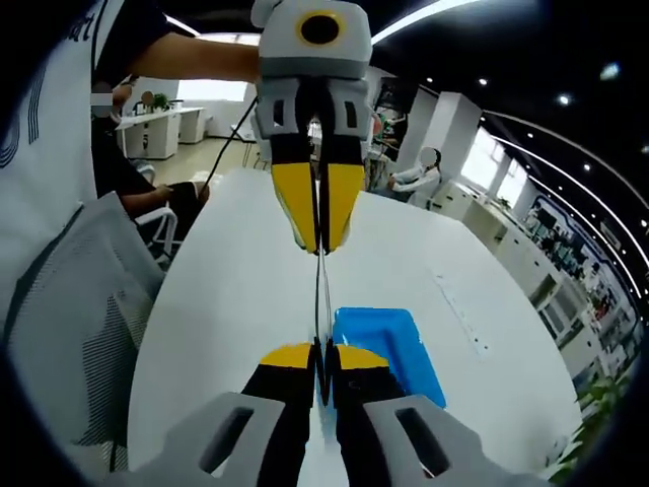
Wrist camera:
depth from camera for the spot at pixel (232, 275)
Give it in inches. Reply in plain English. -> In this image, the depth of the spot at pixel (232, 275) is roughly 12.7 in.
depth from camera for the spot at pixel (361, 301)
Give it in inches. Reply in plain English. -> In this image, the depth of the spot at pixel (361, 301) is roughly 14.3 in.
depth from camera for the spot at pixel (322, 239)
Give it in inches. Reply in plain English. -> In this image, the depth of the spot at pixel (322, 239) is roughly 4.4 in.
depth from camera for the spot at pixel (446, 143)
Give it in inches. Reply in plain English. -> In this image, the depth of the spot at pixel (446, 143) is roughly 129.0 in.
